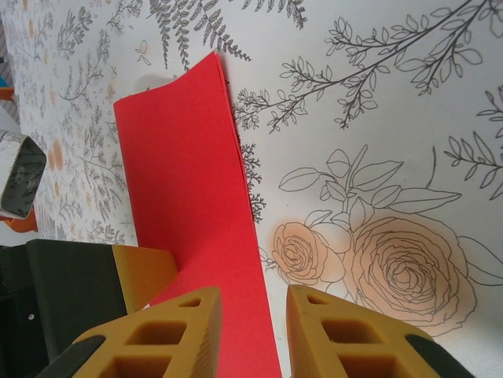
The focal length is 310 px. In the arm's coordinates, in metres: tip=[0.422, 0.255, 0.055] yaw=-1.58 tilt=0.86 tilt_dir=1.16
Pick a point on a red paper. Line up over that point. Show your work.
Red paper: at (184, 167)
Where the gripper would land: (325, 266)
Gap right in the image ~ -0.088 m
Gap up in the image ~ 0.033 m
Image right, in the arm's axes = (cos(yaw), sin(yaw)) = (cos(-1.58), sin(-1.58)) = (-0.009, -1.000)
Image up, in the arm's axes = (-sin(yaw), cos(yaw)) = (1.000, -0.009)
Move = gap right * image right + gap up * image up = -0.088 * (-0.009, -1.000) + 0.033 * (1.000, -0.009) = (0.034, 0.088) m
Goal = tip + move = (0.422, 0.255) + (0.034, 0.088) = (0.456, 0.343) m
Length of the move = sqrt(0.034**2 + 0.088**2) = 0.094 m
Already lined up (within 0.02 m)? 0.094 >= 0.02, so no
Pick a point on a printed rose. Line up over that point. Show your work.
Printed rose: at (407, 271)
Where the gripper would land: (325, 266)
Gap right in the image ~ 0.030 m
Gap up in the image ~ 0.007 m
Image right, in the arm's axes = (cos(yaw), sin(yaw)) = (cos(-1.58), sin(-1.58)) = (-0.009, -1.000)
Image up, in the arm's axes = (-sin(yaw), cos(yaw)) = (1.000, -0.009)
Move = gap right * image right + gap up * image up = 0.030 * (-0.009, -1.000) + 0.007 * (1.000, -0.009) = (0.007, -0.030) m
Goal = tip + move = (0.422, 0.255) + (0.007, -0.030) = (0.429, 0.225) m
Length of the move = sqrt(0.007**2 + (-0.030)**2) = 0.031 m
Already lined up (within 0.02 m)? 0.031 >= 0.02, so no
